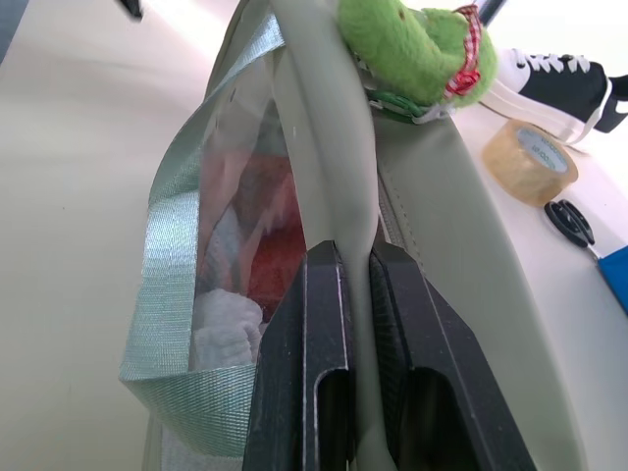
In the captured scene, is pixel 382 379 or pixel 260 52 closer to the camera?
pixel 382 379

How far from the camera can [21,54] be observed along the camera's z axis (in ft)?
0.915

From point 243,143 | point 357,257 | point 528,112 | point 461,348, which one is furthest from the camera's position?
point 528,112

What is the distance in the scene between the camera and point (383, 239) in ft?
0.306

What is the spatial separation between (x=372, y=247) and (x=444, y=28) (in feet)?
0.291

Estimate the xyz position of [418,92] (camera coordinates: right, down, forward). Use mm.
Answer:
(35, -46, 126)

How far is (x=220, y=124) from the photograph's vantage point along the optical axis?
15.7 centimetres

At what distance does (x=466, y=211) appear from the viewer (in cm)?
12.0

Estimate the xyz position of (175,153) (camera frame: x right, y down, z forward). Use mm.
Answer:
(-55, -33, 158)

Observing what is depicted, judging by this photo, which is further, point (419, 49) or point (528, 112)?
point (528, 112)

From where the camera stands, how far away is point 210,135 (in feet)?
0.516

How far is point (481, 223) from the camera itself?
118 mm

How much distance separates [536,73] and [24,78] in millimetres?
593

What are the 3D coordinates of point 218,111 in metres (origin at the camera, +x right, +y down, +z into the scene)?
(-0.036, -0.049, 0.154)

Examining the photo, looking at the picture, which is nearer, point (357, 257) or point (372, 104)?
point (357, 257)

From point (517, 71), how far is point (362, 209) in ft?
1.867

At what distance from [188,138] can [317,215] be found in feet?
0.277

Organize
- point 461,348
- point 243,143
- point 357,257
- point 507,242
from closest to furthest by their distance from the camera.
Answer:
point 461,348 < point 357,257 < point 507,242 < point 243,143

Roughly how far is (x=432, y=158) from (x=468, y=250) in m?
0.034

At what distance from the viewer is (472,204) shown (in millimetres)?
121

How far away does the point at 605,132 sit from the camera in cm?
59.0

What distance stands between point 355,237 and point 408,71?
6.5 cm

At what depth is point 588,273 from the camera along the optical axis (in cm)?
41.5
